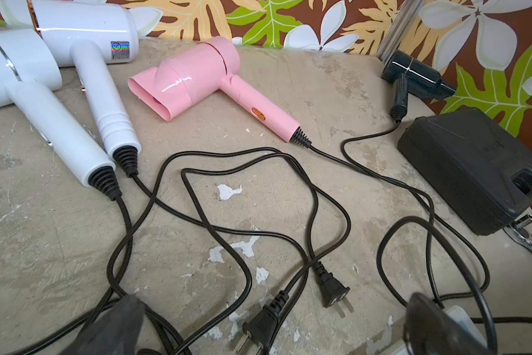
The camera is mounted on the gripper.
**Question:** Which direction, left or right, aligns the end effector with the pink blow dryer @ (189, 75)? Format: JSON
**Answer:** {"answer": "left"}

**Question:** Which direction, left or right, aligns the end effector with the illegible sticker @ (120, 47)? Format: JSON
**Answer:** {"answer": "left"}

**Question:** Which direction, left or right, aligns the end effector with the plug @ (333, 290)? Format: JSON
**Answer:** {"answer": "right"}

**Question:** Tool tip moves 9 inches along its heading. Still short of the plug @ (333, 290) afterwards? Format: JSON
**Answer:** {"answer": false}

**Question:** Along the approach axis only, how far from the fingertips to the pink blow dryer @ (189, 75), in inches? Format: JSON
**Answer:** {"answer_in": 11.7}

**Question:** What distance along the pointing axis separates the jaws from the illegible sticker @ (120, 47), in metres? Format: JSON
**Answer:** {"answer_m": 0.335}

